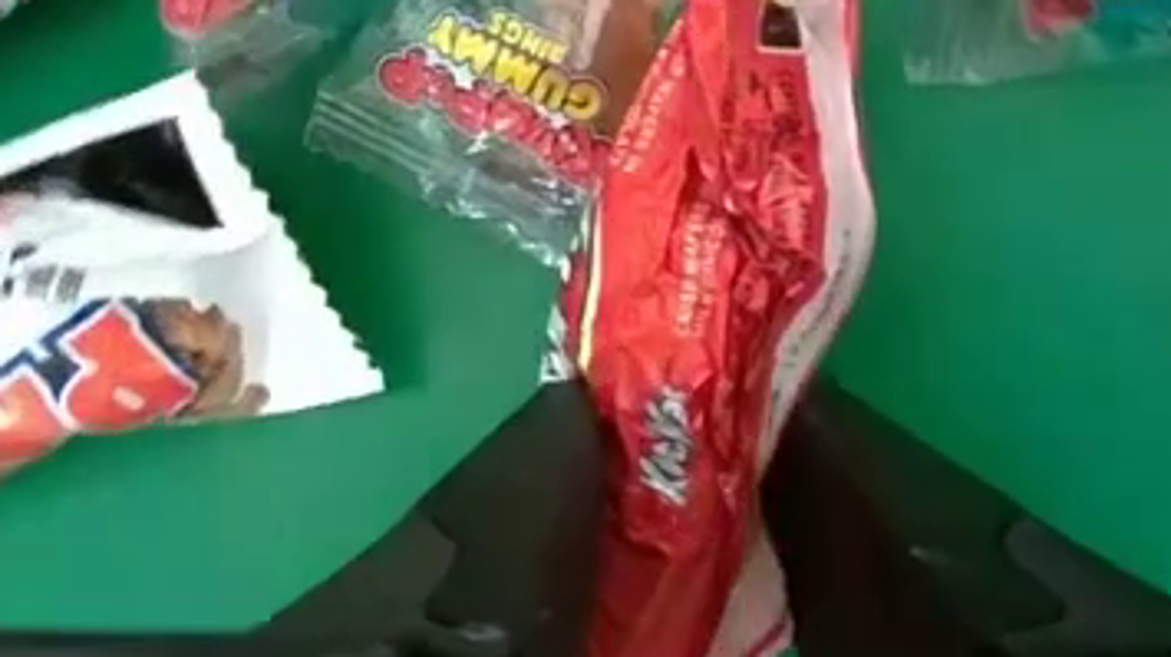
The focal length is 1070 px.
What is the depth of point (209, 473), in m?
0.122
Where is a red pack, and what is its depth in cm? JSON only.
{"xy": [720, 259], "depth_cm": 8.6}
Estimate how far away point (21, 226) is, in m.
0.114
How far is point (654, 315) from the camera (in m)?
0.087
